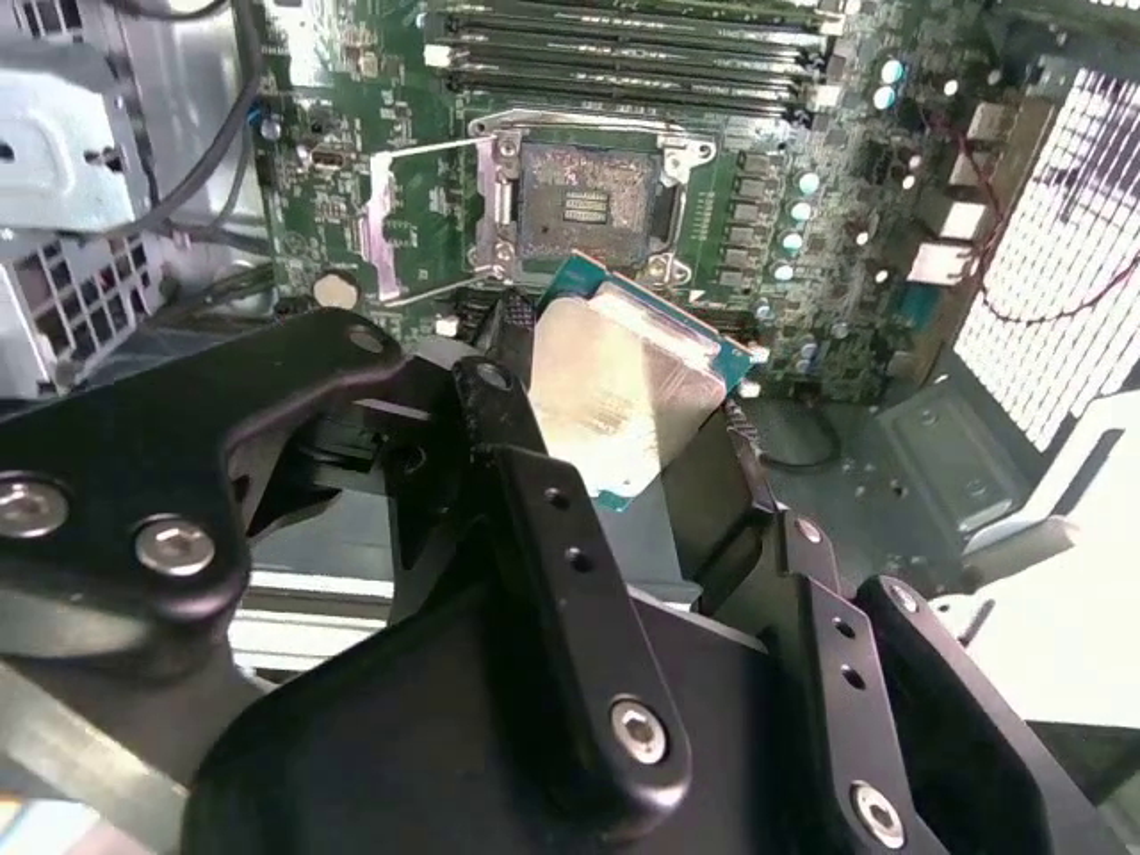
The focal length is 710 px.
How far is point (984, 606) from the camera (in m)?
0.239
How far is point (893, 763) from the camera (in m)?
0.074
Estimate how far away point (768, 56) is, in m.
0.271
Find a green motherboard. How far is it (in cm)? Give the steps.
Pixel: (734, 152)
Edges: (268, 201), (918, 201)
Apparent span = 918 - 268 = 650 px
Real span: about 28.5 cm
Depth = focal length * real span / apparent span = 710 * 28.5 / 650 = 31.1 cm
